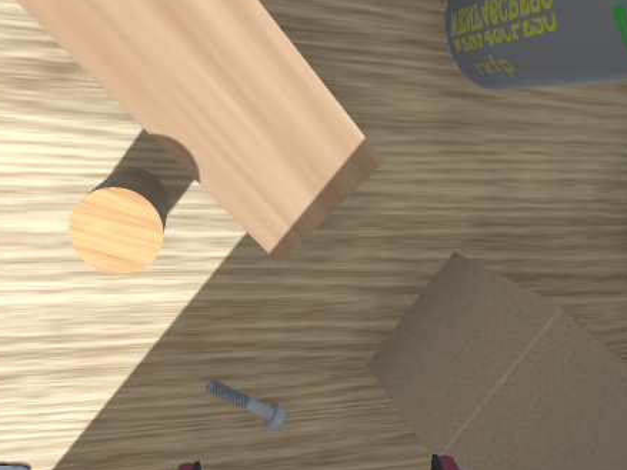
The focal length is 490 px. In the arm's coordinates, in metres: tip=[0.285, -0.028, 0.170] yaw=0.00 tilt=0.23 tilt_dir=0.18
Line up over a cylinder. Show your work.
Cylinder: at (120, 222)
Spot straight below the gripper: (271, 345)
Gap right in the picture ≈ -0.047 m
Gap up in the picture ≈ 0.070 m
Picture right, in the arm's axes = (cos(yaw), sin(yaw)) = (cos(0.00), sin(0.00)) = (1.000, 0.000)
Picture up, in the arm's axes = (-sin(yaw), cos(yaw)) = (0.000, 1.000)
Move = gap right * picture right + gap up * picture up = -0.047 * (1.000, 0.000) + 0.070 * (0.000, 1.000) = (-0.047, 0.070) m
Goal = tip + move = (0.285, -0.028) + (-0.047, 0.070) = (0.238, 0.042) m
Distance to move = sqrt((-0.047)^2 + 0.070^2) = 0.084 m
Already lined up (within 0.02 m)? 0.084 >= 0.02, so no
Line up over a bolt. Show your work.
Bolt: at (250, 405)
Spot straight below the gripper: (271, 345)
Gap right in the picture ≈ -0.012 m
Gap up in the picture ≈ -0.023 m
Picture right, in the arm's axes = (cos(yaw), sin(yaw)) = (cos(0.00), sin(0.00)) = (1.000, 0.000)
Picture up, in the arm's axes = (-sin(yaw), cos(yaw)) = (0.000, 1.000)
Move = gap right * picture right + gap up * picture up = -0.012 * (1.000, 0.000) + (-0.023) * (0.000, 1.000) = (-0.012, -0.023) m
Goal = tip + move = (0.285, -0.028) + (-0.012, -0.023) = (0.273, -0.051) m
Distance to move = sqrt((-0.012)^2 + (-0.023)^2) = 0.026 m
Already lined up (within 0.02 m)? 0.026 >= 0.02, so no
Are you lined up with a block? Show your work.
Block: at (196, 72)
Spot straight below the gripper: (271, 345)
Gap right in the picture ≈ -0.023 m
Gap up in the picture ≈ 0.108 m
Picture right, in the arm's axes = (cos(yaw), sin(yaw)) = (cos(0.00), sin(0.00)) = (1.000, 0.000)
Picture up, in the arm's axes = (-sin(yaw), cos(yaw)) = (0.000, 1.000)
Move = gap right * picture right + gap up * picture up = -0.023 * (1.000, 0.000) + 0.108 * (0.000, 1.000) = (-0.023, 0.108) m
Goal = tip + move = (0.285, -0.028) + (-0.023, 0.108) = (0.262, 0.080) m
Distance to move = sqrt((-0.023)^2 + 0.108^2) = 0.110 m
Lined up (within 0.02 m)? 0.110 >= 0.02, so no
